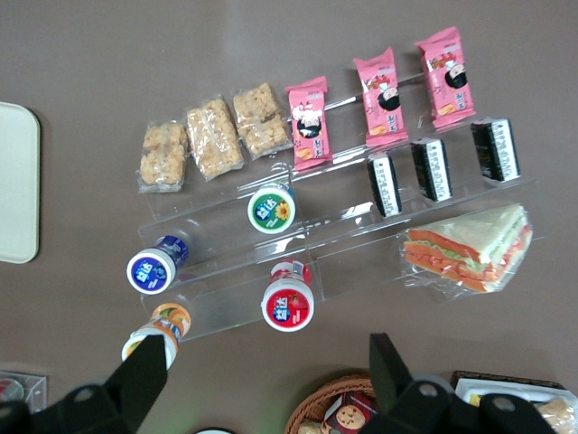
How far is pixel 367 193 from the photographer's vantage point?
0.567m

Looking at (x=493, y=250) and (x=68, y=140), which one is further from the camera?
(x=68, y=140)

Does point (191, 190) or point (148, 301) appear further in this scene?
point (148, 301)

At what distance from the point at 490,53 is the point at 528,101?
9.5cm

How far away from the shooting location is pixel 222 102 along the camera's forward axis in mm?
524

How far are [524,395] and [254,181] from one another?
23.67 inches

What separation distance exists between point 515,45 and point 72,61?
2.210 feet

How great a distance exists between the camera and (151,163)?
1.691 ft

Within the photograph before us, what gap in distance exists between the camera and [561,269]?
0.585 m

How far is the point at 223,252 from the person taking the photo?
0.592 m

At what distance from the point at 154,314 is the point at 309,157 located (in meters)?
0.291

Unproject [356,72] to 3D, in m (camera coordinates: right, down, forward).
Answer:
(0.096, -0.221, 0.529)

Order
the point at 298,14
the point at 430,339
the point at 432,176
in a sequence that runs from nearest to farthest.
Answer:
the point at 432,176, the point at 298,14, the point at 430,339

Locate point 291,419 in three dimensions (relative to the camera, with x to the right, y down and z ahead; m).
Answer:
(-0.003, 0.362, 0.618)

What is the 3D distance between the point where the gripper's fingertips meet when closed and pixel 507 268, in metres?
0.291

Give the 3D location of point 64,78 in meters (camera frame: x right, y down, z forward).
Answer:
(-0.358, -0.219, 0.540)

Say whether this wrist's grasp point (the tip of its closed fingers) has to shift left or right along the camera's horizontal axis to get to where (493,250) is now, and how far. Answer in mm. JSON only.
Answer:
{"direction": "right", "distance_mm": 202}

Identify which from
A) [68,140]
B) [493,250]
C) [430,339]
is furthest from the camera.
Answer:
[430,339]

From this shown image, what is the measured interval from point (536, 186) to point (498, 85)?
0.172m

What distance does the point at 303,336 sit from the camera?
0.625 meters

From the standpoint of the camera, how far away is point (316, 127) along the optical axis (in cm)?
48.3

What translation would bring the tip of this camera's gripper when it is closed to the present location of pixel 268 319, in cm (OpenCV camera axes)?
(-1.6, 5.4, 21.3)

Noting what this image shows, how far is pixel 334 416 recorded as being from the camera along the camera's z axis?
605 mm

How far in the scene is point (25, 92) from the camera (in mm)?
546

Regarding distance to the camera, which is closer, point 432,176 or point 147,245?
point 432,176

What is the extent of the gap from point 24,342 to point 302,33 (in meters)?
0.733

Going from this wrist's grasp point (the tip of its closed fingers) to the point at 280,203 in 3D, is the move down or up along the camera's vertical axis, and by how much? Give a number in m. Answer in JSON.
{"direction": "up", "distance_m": 0.069}
